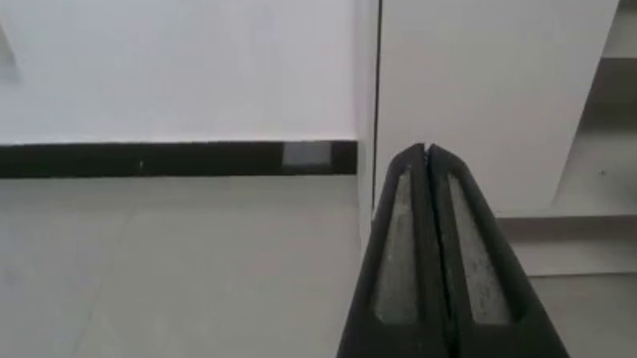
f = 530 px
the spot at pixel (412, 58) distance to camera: 18 in
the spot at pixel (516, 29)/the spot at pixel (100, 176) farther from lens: the spot at pixel (100, 176)
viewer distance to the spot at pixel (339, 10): 26 in
